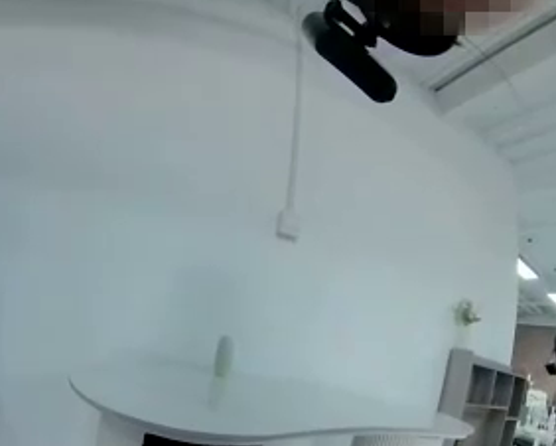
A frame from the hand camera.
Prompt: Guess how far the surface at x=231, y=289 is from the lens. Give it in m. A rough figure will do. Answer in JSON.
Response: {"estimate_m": 1.02}

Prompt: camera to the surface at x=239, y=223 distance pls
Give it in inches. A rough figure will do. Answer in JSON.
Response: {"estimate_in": 44}

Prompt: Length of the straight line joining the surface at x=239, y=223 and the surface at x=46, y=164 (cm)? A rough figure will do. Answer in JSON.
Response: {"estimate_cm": 72}

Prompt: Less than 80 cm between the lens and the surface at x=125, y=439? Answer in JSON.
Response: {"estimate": true}

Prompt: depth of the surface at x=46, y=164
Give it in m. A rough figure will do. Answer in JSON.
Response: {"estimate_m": 0.85}

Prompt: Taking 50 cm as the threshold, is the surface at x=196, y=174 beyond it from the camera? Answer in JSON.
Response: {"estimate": true}

